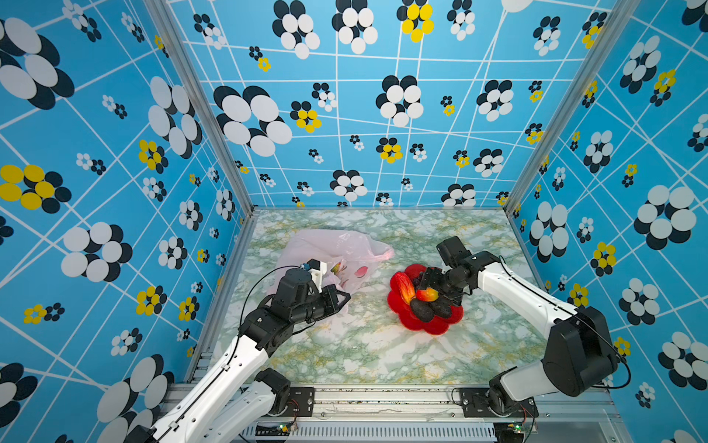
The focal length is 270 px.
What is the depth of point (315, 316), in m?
0.635
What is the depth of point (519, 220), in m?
1.205
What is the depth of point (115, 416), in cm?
62.0
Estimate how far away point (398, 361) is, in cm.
82.7
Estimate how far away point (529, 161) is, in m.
1.065
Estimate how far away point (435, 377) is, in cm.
79.9
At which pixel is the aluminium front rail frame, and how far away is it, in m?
(354, 414), 0.739 m
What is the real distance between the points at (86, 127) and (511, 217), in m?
1.434
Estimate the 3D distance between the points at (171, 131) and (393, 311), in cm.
84.8
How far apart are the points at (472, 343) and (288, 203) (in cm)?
92.9
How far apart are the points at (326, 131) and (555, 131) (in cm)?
80.2
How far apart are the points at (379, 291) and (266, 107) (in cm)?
74.4
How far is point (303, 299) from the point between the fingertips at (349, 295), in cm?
18.4
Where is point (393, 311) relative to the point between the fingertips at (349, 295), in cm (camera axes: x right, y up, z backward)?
13.7, -8.3, -13.8
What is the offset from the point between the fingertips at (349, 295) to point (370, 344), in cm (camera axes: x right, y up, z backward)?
6.0, -18.1, -11.8
